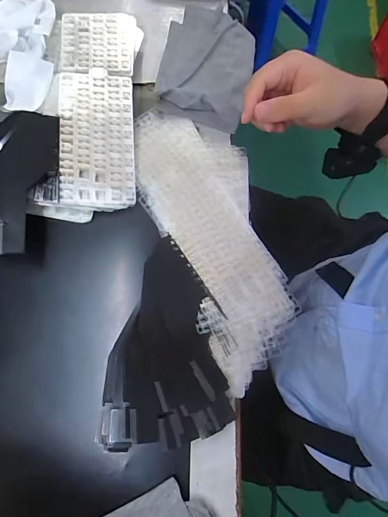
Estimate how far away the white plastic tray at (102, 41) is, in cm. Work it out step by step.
Endpoints: (60, 45), (135, 45)
Actual size ≈ 8.7 cm
Apparent size = 135 - 60 = 75 px
Focal length ≈ 340 px
Distance = focal length · actual size / apparent size = 340 · 8.7 / 75 = 39.4 cm
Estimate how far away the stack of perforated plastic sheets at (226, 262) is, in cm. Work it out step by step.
Endpoints: (146, 111), (264, 367)
Actual size ≈ 30.2 cm
Apparent size = √((264 - 146)² + (367 - 111)²) = 282 px
Distance = focal length · actual size / apparent size = 340 · 30.2 / 282 = 36.4 cm
